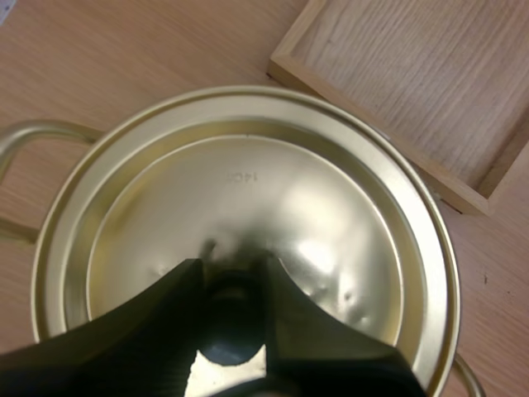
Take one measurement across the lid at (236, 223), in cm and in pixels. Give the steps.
Real size ≈ 16.2 cm
Opposite edges: (56, 199), (452, 253)
Size in pixels = √((452 − 56)² + (253 − 199)²) = 400 px
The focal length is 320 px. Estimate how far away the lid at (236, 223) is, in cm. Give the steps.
Depth = focal length × real size ÷ size in pixels = 320 × 16.2 ÷ 400 = 13.0 cm
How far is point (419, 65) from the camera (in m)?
0.200
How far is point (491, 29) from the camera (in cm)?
20.1
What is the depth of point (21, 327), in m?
0.201
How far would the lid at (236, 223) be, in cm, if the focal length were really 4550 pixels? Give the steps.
Depth = focal length × real size ÷ size in pixels = 4550 × 16.2 ÷ 400 = 184.3 cm
